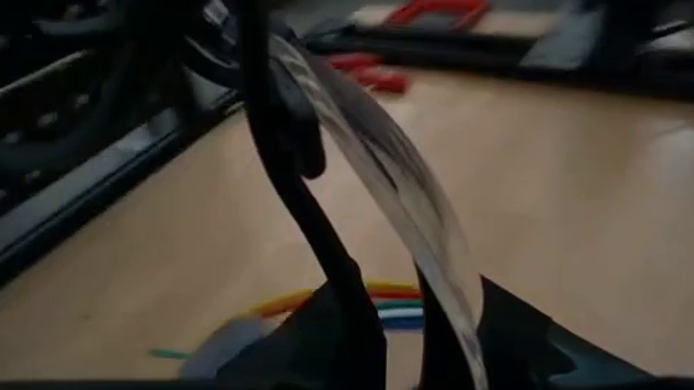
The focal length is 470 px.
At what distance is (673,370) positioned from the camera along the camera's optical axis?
24.0cm

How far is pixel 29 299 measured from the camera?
36.3 centimetres

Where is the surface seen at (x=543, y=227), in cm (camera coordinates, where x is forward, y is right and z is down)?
(33.8, 14.4, 2.4)

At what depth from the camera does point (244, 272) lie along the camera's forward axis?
0.350 m

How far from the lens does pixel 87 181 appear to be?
0.433 m

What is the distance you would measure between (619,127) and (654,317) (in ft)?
0.696

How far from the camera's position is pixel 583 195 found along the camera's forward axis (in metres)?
0.357

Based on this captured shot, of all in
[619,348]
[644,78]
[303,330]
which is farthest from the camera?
[644,78]

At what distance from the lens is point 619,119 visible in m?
0.428

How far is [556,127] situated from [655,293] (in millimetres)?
199

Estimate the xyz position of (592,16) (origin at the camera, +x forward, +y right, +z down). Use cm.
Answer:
(44.1, 23.5, -17.0)

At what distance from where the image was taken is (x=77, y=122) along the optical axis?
40.7cm

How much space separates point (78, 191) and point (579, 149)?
1.474 ft

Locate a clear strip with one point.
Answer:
[397, 189]

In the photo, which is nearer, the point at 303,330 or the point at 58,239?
the point at 303,330

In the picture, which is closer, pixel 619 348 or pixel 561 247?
pixel 619 348

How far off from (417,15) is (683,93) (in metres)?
0.373

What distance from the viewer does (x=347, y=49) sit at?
0.623 m
